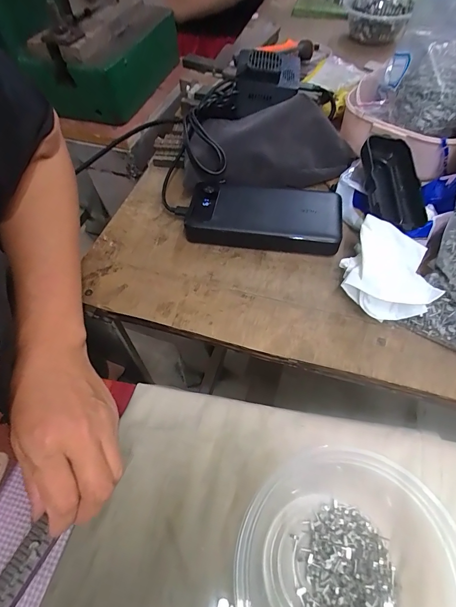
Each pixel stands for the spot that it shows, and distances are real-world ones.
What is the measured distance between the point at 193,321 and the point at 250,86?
297 millimetres

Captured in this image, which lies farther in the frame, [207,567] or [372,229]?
[372,229]

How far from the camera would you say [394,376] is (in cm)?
27.6

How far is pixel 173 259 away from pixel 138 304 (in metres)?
0.06

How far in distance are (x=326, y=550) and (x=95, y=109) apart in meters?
0.63

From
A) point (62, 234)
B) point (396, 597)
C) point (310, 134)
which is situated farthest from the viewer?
point (310, 134)

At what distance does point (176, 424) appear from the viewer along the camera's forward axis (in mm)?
287

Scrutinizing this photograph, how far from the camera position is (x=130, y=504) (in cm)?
25.4

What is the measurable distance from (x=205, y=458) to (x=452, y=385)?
0.669 feet

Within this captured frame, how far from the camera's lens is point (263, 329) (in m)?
0.30

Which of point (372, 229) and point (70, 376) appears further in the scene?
point (372, 229)

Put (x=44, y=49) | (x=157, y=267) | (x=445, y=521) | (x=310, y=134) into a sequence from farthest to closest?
(x=44, y=49) → (x=310, y=134) → (x=157, y=267) → (x=445, y=521)

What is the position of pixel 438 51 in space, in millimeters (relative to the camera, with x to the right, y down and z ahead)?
(206, -246, 335)

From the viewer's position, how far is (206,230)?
34.5 centimetres

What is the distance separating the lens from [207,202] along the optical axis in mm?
358

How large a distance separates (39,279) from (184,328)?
0.396 ft

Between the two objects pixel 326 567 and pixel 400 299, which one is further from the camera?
pixel 400 299

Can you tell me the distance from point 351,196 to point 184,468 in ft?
1.04

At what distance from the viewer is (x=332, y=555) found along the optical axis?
0.24 m

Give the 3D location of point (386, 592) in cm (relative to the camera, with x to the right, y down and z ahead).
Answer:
(10.3, 18.9, 22.4)

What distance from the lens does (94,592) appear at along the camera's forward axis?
0.23m

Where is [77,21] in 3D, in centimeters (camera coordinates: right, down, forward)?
(-23.3, -43.7, 53.2)

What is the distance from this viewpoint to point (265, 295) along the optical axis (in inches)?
12.76
